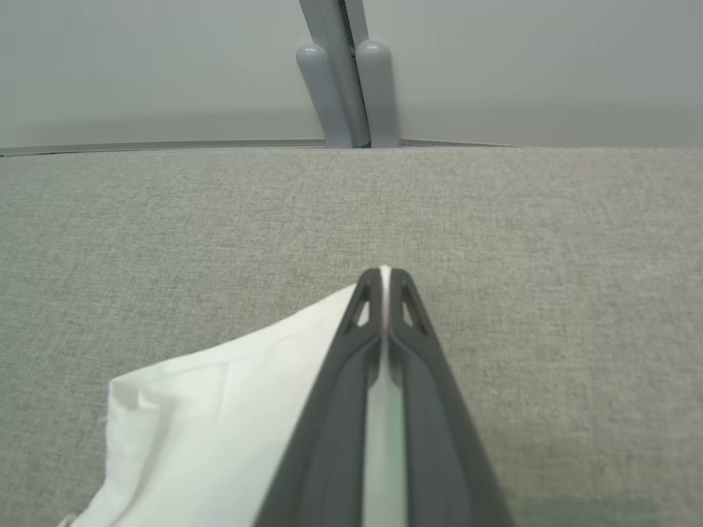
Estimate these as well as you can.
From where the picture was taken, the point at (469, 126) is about 46.8cm away.
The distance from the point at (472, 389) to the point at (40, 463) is 16.5cm.
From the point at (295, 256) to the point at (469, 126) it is 40.0cm.
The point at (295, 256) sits 16.3cm from the camera.
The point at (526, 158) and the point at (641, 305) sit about 8.9cm from each other.
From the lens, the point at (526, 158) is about 17.5cm away.
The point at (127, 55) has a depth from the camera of 45.5cm.
